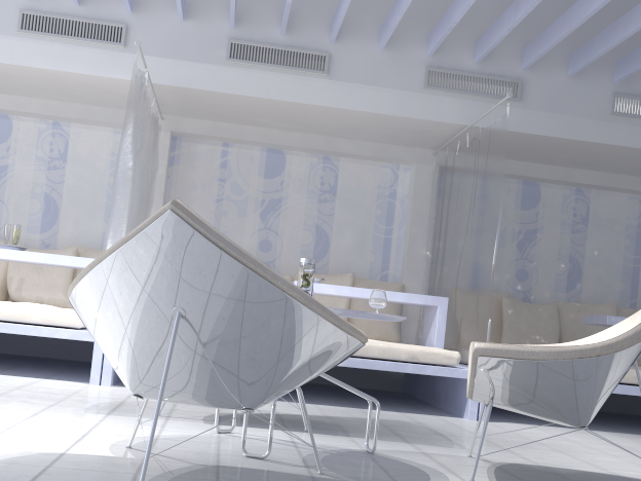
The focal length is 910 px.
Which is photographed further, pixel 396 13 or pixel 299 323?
pixel 396 13

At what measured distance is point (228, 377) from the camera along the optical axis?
2.51 meters

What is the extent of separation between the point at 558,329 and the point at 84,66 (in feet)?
13.6

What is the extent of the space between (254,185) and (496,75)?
2.18 metres

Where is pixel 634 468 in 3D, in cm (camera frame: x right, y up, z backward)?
(135, -98, -384)

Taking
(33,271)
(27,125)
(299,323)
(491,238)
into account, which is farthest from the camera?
(27,125)

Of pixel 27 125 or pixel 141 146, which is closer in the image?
pixel 141 146

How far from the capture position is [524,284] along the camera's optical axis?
305 inches

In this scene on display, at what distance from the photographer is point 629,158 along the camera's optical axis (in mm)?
7067

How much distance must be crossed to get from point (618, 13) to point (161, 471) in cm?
542

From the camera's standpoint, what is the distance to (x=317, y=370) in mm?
2651

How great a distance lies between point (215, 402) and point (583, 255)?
231 inches

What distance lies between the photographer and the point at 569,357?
9.55 ft

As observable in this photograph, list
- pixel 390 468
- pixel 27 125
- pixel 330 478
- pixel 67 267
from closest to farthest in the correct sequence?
pixel 330 478 → pixel 390 468 → pixel 67 267 → pixel 27 125

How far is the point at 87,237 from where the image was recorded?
7.39 metres

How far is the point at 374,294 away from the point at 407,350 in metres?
2.08

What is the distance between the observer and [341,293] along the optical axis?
614 cm

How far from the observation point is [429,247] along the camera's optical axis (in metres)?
7.19

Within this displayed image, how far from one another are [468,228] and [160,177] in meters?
2.59

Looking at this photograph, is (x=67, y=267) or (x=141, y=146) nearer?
(x=141, y=146)

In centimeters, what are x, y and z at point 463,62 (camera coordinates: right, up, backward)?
(103, 127, -659)

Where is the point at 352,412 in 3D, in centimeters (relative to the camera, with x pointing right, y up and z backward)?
(18, -97, -509)

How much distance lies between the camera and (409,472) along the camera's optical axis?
309 centimetres
